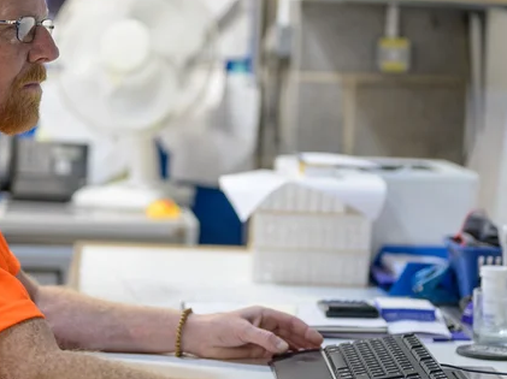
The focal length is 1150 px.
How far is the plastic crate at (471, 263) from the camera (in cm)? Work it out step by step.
Opposite edges: (470, 241), (470, 295)
Real size ≈ 10.0 cm
Size in pixels = 295 − 241 = 54 px
Depth = focal length × real size ÷ size in pixels = 1150 × 10.0 ÷ 54 = 213.0 cm
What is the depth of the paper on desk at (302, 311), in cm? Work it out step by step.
Opposite edges: (194, 312), (379, 312)
Real size ≈ 30.8 cm
Size in pixels = 379 − 194 = 185 px
Depth = focal length × real size ÷ size in pixels = 1150 × 30.8 ÷ 185 = 191.5 cm
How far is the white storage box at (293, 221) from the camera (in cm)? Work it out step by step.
Opposite edges: (219, 185), (385, 185)
Real size ≈ 34.3 cm
Size in pixels = 385 − 219 = 166 px
Depth = focal length × real size ÷ size in pixels = 1150 × 34.3 ÷ 166 = 237.6 cm
